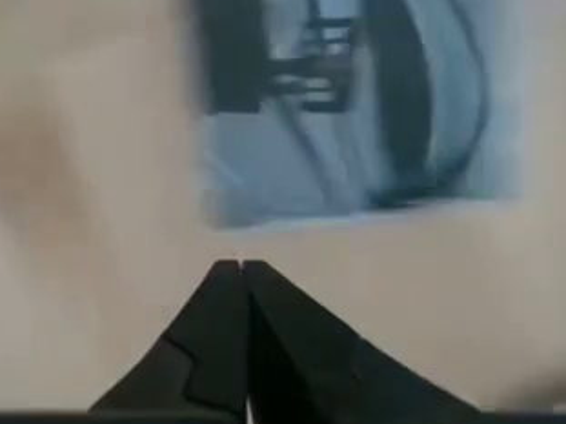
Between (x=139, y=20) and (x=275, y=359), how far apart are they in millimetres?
187

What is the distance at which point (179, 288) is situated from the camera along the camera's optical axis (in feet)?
0.868

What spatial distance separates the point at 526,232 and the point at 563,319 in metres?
0.047

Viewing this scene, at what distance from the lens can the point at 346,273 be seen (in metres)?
0.272

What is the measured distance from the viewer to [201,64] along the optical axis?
23.4cm

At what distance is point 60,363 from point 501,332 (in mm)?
204

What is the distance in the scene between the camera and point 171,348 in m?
0.069

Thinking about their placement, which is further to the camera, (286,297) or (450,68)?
(450,68)

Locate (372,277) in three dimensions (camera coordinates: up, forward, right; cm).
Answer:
(-2.9, 27.4, 3.8)

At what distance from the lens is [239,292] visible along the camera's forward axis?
89mm

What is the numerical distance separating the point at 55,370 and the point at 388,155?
18.2 centimetres

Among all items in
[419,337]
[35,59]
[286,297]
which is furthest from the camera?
[419,337]

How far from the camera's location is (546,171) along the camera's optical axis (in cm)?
26.6

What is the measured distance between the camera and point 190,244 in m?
0.259

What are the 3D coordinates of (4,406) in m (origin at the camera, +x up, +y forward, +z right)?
(-0.097, 0.274, -0.137)

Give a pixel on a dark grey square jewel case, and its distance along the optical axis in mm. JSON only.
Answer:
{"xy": [357, 51], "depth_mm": 237}

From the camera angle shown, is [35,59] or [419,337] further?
[419,337]

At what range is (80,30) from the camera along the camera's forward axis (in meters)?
0.224
